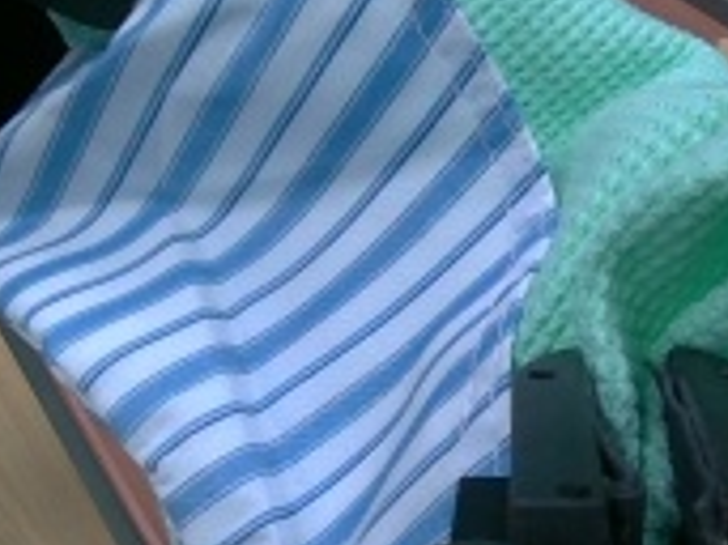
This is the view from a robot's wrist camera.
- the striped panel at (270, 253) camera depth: 13 centimetres
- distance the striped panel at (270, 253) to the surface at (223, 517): 4 centimetres
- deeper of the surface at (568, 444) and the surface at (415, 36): the surface at (415, 36)
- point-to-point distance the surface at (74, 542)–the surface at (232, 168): 23 centimetres
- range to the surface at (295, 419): 12 centimetres
